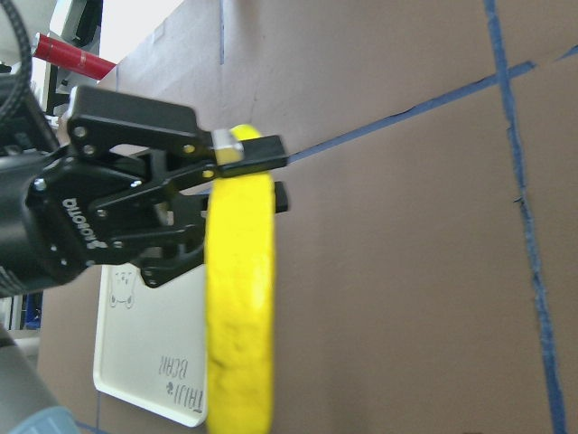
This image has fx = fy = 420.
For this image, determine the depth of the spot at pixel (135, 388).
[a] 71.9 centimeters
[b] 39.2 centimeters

[a] 71.9 centimeters

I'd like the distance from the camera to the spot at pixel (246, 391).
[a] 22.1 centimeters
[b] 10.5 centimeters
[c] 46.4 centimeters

[a] 22.1 centimeters

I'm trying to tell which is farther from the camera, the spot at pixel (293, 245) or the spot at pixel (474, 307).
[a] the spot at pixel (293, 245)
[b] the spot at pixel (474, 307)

[a] the spot at pixel (293, 245)

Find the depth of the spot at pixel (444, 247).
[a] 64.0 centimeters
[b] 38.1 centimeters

[b] 38.1 centimeters

